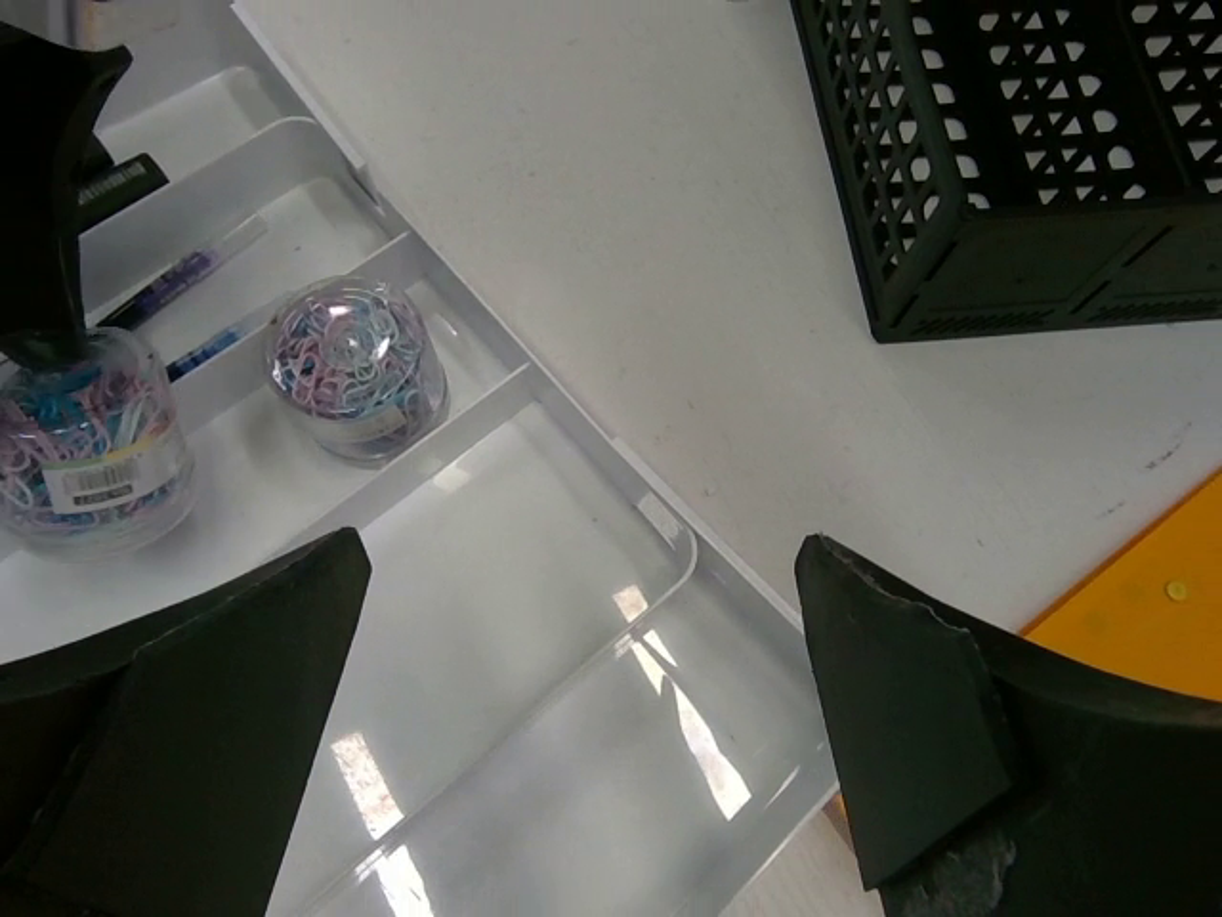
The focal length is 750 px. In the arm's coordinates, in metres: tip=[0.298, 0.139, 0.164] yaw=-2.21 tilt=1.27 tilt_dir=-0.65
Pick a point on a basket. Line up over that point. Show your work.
Basket: at (1024, 148)
Going straight down, the gripper lands at: (577, 655)
Offset right in the image ≈ 0.214 m
Offset up in the image ≈ 0.243 m
Image right, in the arm's axes = (cos(yaw), sin(yaw)) = (cos(-2.21), sin(-2.21)) = (-0.597, -0.803)
Image up, in the arm's axes = (-sin(yaw), cos(yaw)) = (0.803, -0.597)
Move = offset right · image right + offset up · image up = 0.214 · (-0.597, -0.803) + 0.243 · (0.803, -0.597) = (0.067, -0.317) m
Goal = tip + move = (0.298, 0.139) + (0.067, -0.317) = (0.365, -0.178) m
Distance to move = √(0.067² + (-0.317)²) = 0.324 m
Already lined up (within 0.02 m)? 0.324 ≥ 0.02, so no
